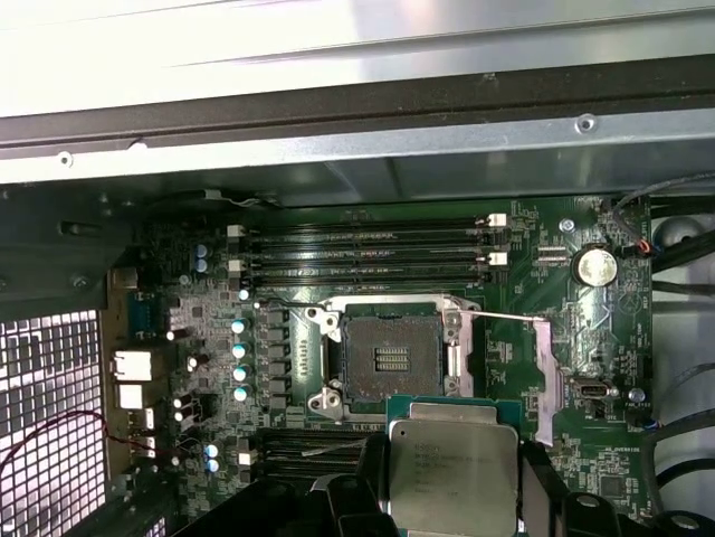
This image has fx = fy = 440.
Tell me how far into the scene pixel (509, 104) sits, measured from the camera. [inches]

4.1

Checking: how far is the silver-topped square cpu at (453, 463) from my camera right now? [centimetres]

14.4

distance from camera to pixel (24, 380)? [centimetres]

20.2

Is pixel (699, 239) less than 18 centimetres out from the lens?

No.

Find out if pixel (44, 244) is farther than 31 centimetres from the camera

No.

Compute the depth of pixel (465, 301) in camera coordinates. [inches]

10.0

